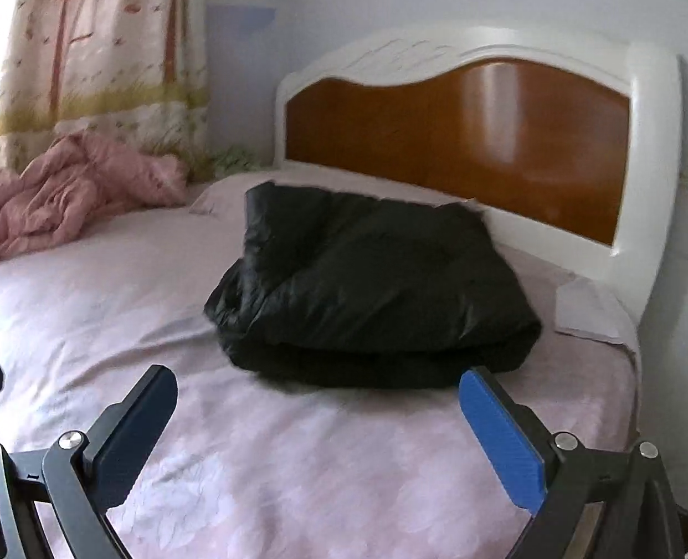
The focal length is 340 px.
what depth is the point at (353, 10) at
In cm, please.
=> Maybe 91.6 cm.
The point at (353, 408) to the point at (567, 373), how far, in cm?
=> 21.8 cm
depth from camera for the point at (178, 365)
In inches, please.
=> 12.1 in, roughly.
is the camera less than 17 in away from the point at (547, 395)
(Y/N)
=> Y
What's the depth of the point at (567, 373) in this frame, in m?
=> That's 0.281 m.
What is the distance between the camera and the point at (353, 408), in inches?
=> The camera is 10.4 in from the point at (353, 408).
